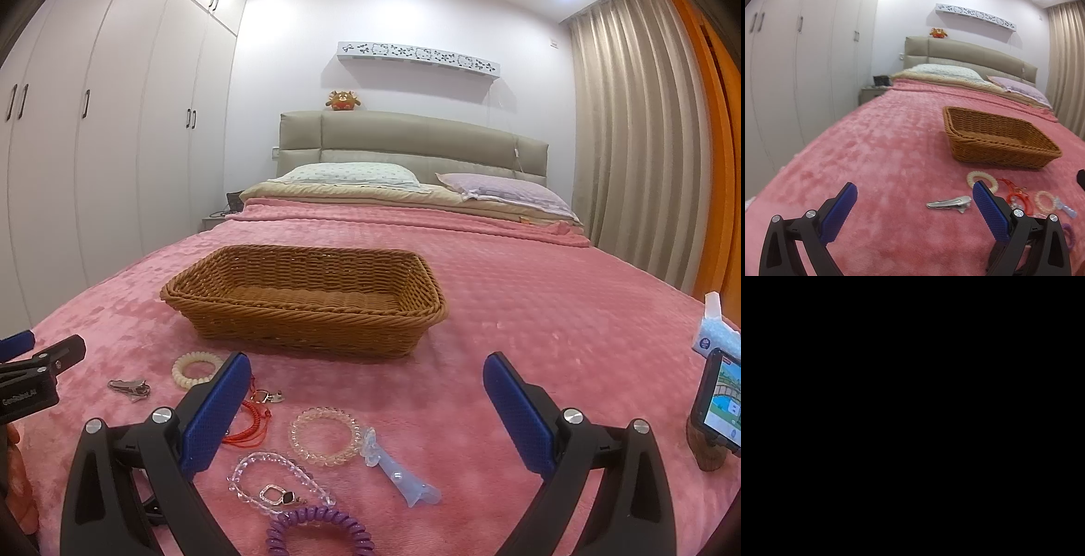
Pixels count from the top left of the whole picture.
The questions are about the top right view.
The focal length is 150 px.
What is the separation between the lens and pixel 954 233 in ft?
0.42

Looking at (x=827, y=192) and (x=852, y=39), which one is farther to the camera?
(x=852, y=39)

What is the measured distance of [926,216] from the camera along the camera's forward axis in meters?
0.15

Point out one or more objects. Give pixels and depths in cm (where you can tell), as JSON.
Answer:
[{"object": "empty wicker basket", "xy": [998, 142], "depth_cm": 20.7}, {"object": "silver hair clip", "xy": [949, 202], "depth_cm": 16.5}, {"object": "cream coil ring", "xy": [982, 179]}]

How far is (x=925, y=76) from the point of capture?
1.12m

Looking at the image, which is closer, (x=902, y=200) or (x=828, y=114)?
(x=902, y=200)

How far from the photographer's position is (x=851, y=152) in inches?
9.91

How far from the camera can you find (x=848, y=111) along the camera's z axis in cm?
149.2

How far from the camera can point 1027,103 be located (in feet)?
3.53

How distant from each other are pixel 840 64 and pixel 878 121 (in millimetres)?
1203

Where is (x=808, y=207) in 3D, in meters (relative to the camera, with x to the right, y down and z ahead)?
(-0.137, 0.087, 0.132)

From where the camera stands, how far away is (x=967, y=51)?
57.11 inches

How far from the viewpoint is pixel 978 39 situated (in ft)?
4.92

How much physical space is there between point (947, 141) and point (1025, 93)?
1.35 metres

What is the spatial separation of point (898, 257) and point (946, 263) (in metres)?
0.05

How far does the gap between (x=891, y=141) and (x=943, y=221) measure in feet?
0.65

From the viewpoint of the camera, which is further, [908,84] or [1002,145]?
[908,84]

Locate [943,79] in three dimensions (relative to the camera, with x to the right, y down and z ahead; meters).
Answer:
(0.231, -0.484, 1.119)
